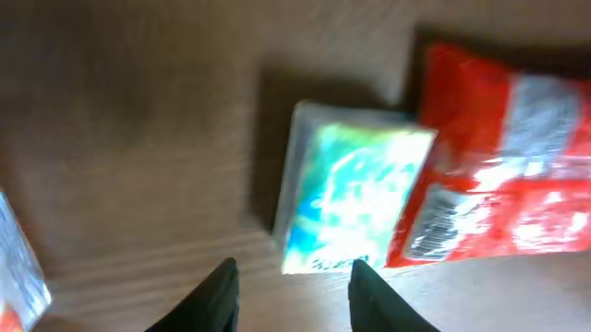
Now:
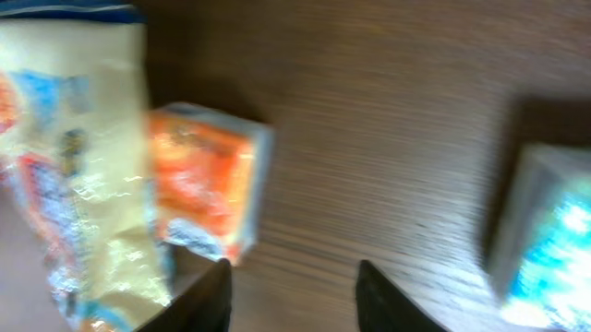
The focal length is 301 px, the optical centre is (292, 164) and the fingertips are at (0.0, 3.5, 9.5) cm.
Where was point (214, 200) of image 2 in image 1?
out of view
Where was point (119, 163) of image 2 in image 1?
out of view
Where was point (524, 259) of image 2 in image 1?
[297, 212]
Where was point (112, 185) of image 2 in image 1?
out of view
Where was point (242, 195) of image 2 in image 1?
out of view
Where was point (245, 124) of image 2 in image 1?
out of view
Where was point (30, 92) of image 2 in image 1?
out of view
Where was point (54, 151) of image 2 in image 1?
out of view
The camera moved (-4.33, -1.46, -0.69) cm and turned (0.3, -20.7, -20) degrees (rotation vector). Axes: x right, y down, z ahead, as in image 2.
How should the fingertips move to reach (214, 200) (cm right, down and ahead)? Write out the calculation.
Match in image 1: out of view, so can't triangulate
Estimated depth ≈ 13.9 cm
Right of the camera = (x - centre x) · depth / focal length = (214 - 292) · 13.9 / 301 = -3.6 cm
Down from the camera = (y - centre y) · depth / focal length = (200 - 164) · 13.9 / 301 = 1.7 cm
From the fingertips = (right, down, depth) - fingertips = (-3.6, 1.7, 13.9) - (0.0, 3.5, 9.5) = (-3.6, -1.8, 4.4) cm
Is that point where the fingertips would close? no
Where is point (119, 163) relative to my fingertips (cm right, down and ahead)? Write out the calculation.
Match in image 1: out of view, so can't triangulate
Estimated depth ≈ 14.0 cm
Right of the camera = (x - centre x) · depth / focal length = (119 - 292) · 14.0 / 301 = -8.0 cm
Down from the camera = (y - centre y) · depth / focal length = (163 - 164) · 14.0 / 301 = 0.0 cm
From the fingertips = (right, down, depth) - fingertips = (-8.0, 0.0, 14.0) - (0.0, 3.5, 9.5) = (-8.0, -3.5, 4.5) cm
Is that point where the fingertips would close? no
